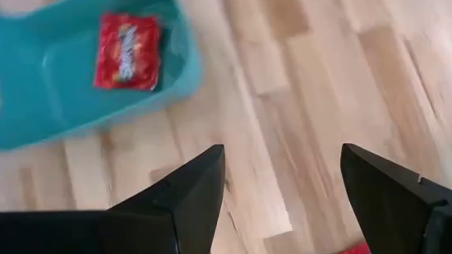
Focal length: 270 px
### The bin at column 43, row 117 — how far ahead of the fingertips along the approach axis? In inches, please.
approx. 6.8in

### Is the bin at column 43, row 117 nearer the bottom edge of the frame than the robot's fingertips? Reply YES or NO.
NO

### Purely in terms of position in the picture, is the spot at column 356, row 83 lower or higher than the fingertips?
higher

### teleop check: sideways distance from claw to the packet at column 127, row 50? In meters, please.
0.159m to the left

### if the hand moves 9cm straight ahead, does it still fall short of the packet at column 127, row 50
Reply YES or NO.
YES

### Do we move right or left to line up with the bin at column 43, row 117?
left

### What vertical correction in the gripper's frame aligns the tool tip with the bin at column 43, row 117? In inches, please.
2.2in down

